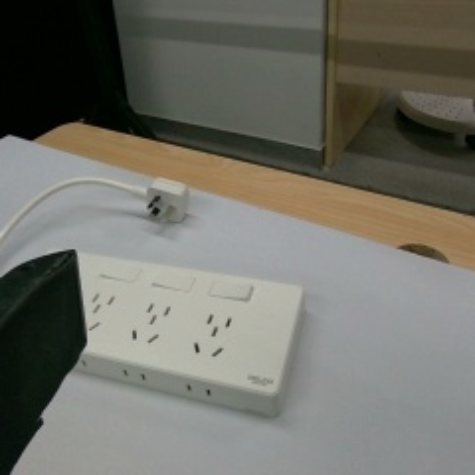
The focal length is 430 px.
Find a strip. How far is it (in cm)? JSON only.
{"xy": [190, 331], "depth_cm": 27.8}
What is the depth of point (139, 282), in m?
0.317
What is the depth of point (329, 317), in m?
0.307
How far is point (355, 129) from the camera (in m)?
1.727
